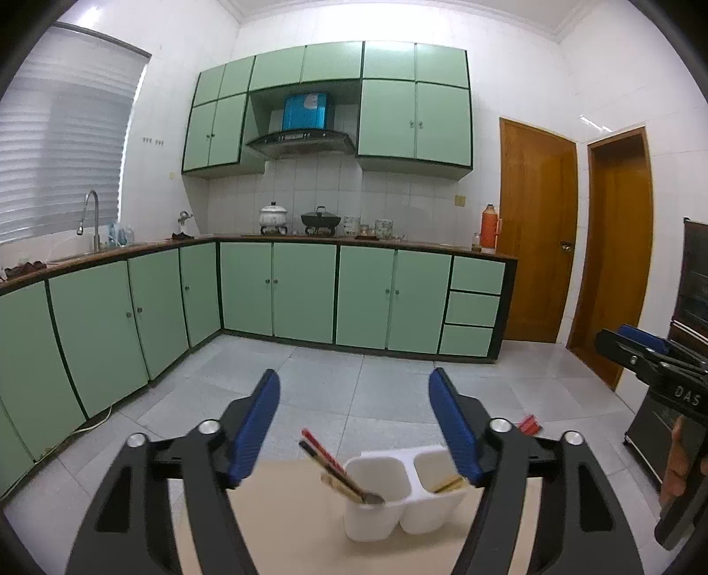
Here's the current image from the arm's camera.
the depth at the spot at (422, 121)? Measure in meters.
1.50 m.
Which is the more distant of the tan table seen at (288, 527) and the spot at (330, 120)?
The spot at (330, 120), by depth.
Distance of the tan table seen at (288, 527) relative to the spot at (389, 487)? Measure in meters.
Best guess: 0.16 m.
Calculate the distance from the spot at (290, 272) to the spot at (239, 255). Measure in meters.
Roughly 0.43 m in a straight line.
Do you think the spot at (398, 246) or the spot at (389, 487) is closer to the camera?
The spot at (389, 487), by the look of it.
